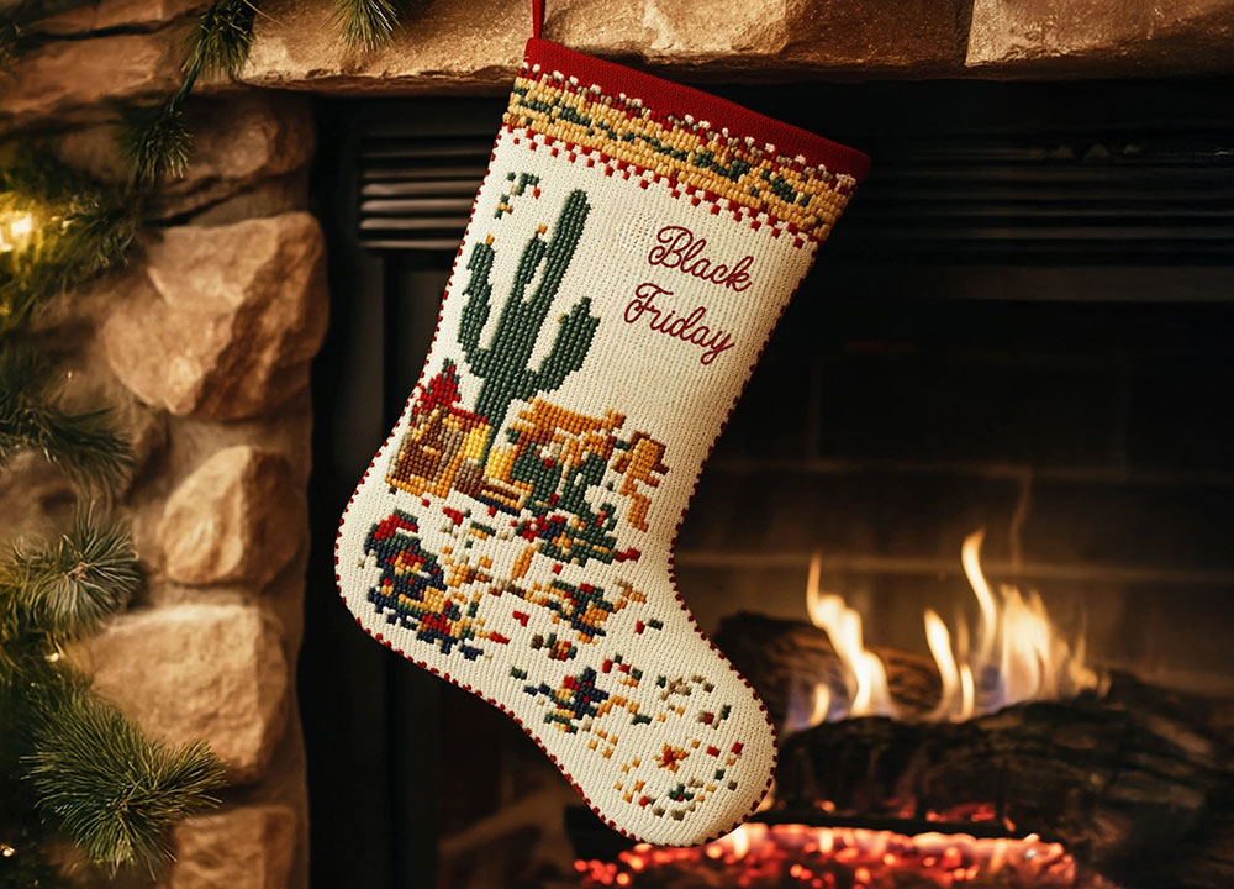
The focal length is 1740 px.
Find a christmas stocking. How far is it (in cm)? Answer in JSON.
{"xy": [595, 432], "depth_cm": 97.4}
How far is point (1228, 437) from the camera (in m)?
1.14
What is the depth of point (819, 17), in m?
0.97
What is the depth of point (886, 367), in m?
1.16
